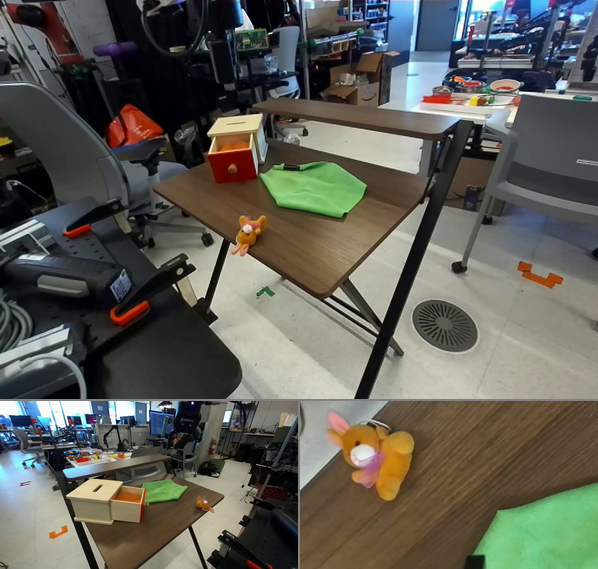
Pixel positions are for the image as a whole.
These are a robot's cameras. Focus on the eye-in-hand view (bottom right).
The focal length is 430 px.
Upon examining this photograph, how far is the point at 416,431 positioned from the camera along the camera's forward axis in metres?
0.40

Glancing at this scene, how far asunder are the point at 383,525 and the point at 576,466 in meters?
0.19

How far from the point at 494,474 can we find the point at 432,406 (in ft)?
0.27

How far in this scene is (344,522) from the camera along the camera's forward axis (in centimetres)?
42.5

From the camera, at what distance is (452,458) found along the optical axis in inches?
15.77

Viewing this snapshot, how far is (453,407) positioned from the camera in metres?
0.39

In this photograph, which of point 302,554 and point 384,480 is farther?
point 302,554

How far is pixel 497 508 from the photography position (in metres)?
0.41

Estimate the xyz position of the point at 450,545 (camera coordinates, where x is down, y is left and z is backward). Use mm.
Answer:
(60, -2, -423)

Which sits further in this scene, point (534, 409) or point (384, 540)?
point (384, 540)

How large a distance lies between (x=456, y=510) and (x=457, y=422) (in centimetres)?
8.3

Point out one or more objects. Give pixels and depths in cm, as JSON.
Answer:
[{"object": "small orange plush toy", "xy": [389, 461], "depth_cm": 37.6}]

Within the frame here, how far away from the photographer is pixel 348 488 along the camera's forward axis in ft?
1.36

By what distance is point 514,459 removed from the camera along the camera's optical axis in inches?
15.58

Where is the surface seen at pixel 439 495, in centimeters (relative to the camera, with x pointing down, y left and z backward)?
(1.0, 0.8, -41.1)

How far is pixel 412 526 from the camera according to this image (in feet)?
1.38

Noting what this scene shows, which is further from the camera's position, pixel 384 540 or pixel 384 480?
pixel 384 540

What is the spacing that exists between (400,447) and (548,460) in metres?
0.13
